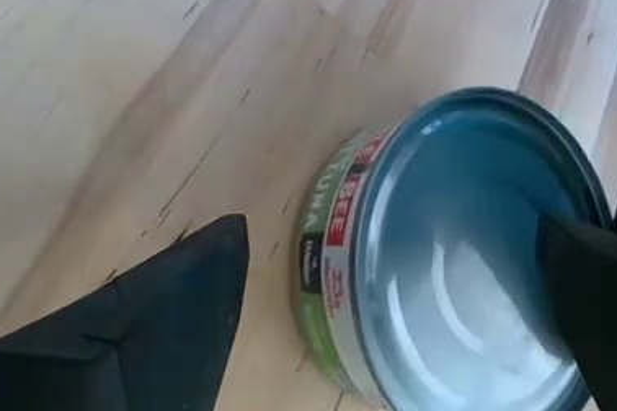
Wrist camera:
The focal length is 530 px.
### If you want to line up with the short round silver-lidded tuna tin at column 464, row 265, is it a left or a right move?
Right

